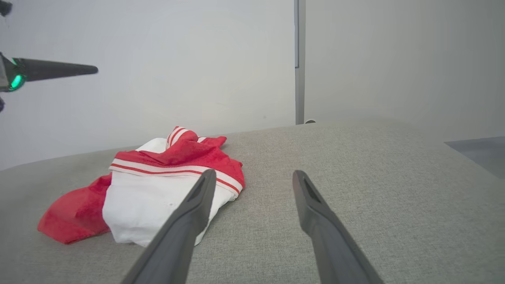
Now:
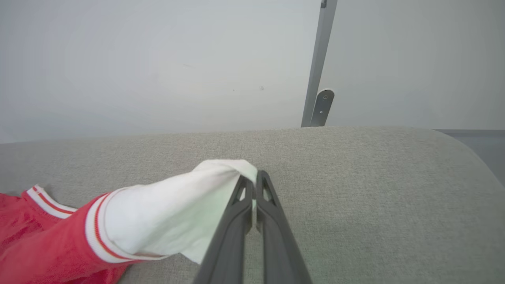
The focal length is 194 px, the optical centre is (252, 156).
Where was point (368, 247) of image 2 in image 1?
[320, 150]
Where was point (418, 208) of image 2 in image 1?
[347, 138]
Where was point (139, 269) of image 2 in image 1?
hidden
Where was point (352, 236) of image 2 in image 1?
[311, 148]
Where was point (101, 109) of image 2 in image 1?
[139, 137]
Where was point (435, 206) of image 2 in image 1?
[356, 137]
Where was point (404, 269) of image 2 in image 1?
[340, 155]
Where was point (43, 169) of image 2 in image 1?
[110, 153]
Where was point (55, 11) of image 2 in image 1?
[131, 69]
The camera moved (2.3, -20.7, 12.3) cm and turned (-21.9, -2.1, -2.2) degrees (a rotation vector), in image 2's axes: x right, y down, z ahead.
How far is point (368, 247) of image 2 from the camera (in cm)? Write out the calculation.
Match in image 1: (320, 150)
Lens distortion: small
With the camera's turn undone = (320, 150) rotated by (21.9, 2.1, 2.2) degrees = (336, 73)
Parallax in y = 73 − 247 = -174 px
Pixels from centre = 73 − 156 = -83 px
Depth = (focal length × move down − pixels from centre × move ahead) / parallax = (194 × (-20.7) − (-83) × 12.3) / (-174) = (-4015.8 − (-1020.9)) / (-174) = -2994.9 / (-174) = 17.2 cm
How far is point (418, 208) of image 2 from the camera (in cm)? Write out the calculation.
Match in image 1: (347, 138)
Lens distortion: small
With the camera's turn undone = (347, 138) rotated by (21.9, 2.1, 2.2) degrees = (370, 60)
Parallax in y = 60 − 208 = -148 px
Pixels from centre = 60 − 156 = -96 px
Depth = (focal length × move down − pixels from centre × move ahead) / parallax = (194 × (-20.7) − (-96) × 12.3) / (-148) = (-4015.8 − (-1180.8)) / (-148) = -2835 / (-148) = 19.2 cm
